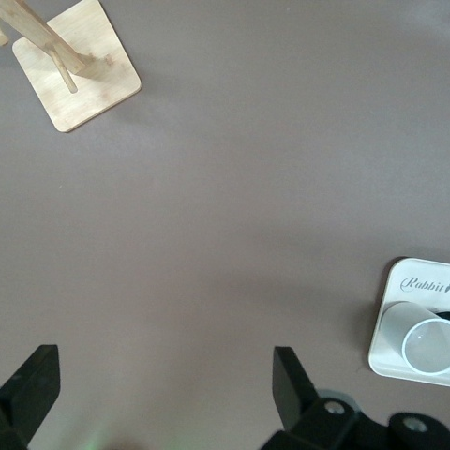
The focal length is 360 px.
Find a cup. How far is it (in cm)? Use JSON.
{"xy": [427, 341], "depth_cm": 61.1}
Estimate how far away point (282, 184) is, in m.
0.61
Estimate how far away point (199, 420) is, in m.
0.69
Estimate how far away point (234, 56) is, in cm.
58.4
